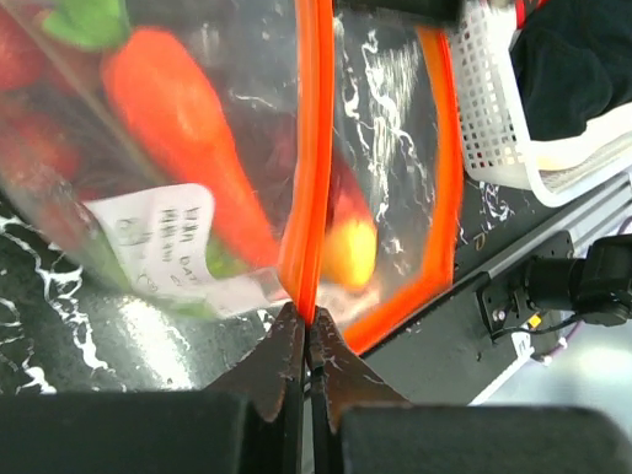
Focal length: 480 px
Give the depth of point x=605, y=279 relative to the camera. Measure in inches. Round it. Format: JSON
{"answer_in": 18}

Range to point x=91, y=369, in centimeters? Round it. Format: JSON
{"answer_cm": 32}

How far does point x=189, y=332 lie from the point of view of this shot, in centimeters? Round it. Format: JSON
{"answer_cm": 36}

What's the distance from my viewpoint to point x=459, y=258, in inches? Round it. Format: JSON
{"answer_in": 21}

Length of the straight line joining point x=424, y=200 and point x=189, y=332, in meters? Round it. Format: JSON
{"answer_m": 0.28}

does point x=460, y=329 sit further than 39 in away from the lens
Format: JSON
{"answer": false}

